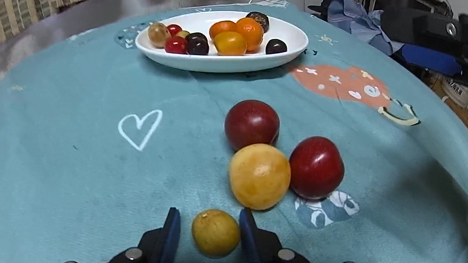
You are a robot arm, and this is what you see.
Would shoving the teal patterned cloth at (75,158) leftward bring it closer to the middle of the picture?
=> no
If this photo were rotated a quarter turn anticlockwise, which part would the teal patterned cloth at (75,158) end up in, top or bottom?
=> bottom
